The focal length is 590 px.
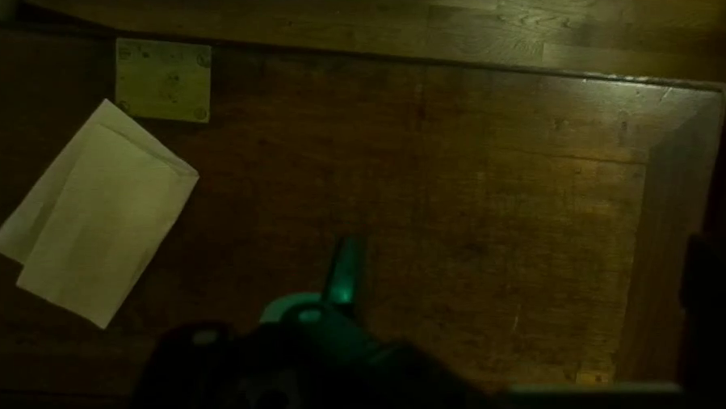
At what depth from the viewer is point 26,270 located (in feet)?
1.87

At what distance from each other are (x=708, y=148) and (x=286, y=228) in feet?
1.27

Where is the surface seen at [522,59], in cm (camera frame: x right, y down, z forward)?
(33.5, -30.5, 121.3)

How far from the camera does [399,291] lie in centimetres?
55.3

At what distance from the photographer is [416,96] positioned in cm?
51.0

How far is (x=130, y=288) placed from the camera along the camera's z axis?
0.57 meters

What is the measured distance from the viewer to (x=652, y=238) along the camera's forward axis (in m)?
0.53

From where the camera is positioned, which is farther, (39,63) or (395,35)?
(395,35)

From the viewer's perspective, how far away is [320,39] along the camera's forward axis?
4.040 feet

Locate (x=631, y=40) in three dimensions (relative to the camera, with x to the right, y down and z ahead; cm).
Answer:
(56.3, -34.3, 118.6)

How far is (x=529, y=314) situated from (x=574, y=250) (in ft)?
0.24

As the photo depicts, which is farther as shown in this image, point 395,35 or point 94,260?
point 395,35

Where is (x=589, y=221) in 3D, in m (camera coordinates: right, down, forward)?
(0.207, 0.015, 0.525)

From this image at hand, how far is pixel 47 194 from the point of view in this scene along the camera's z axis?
55.5 cm

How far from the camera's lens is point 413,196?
1.741ft

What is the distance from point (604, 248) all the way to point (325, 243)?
0.26m

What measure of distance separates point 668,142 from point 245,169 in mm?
377

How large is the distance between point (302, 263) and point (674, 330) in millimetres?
359

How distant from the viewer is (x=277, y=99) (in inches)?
20.47

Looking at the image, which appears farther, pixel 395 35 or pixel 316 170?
pixel 395 35

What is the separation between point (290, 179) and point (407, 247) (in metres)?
0.12
